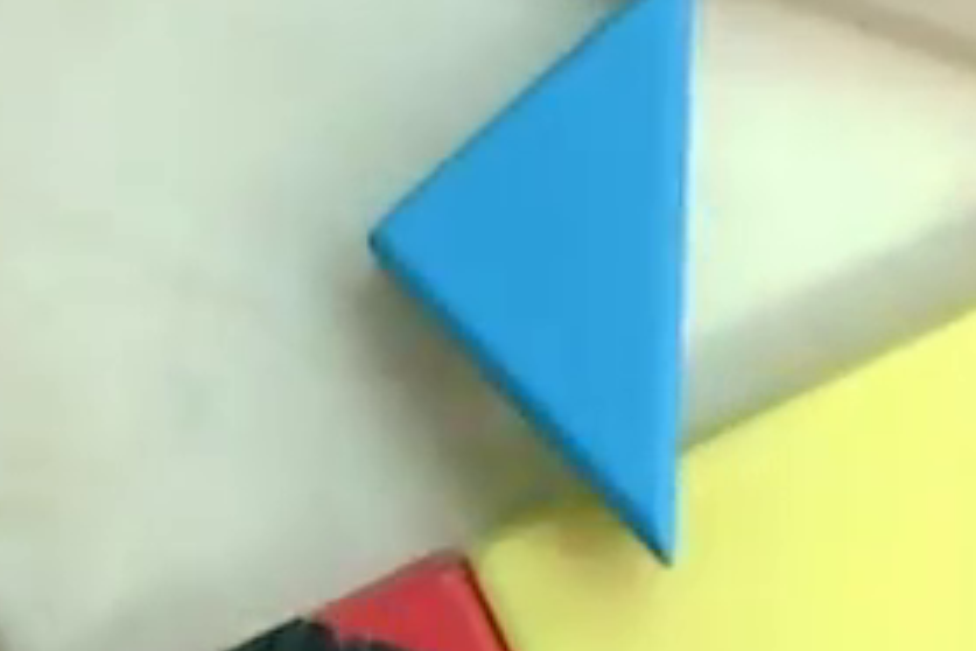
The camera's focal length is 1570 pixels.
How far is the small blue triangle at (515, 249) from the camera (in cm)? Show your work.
True size ≈ 2.4 cm
Endpoints: (372, 245), (683, 255)
Size in the image = √((683 - 372)² + (255 - 245)²) = 311 px
Depth = focal length × true size / size in the image = 1570 × 2.4 / 311 = 12.1 cm
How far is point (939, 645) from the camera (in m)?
0.13
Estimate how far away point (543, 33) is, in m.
0.13
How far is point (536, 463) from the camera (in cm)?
13.0
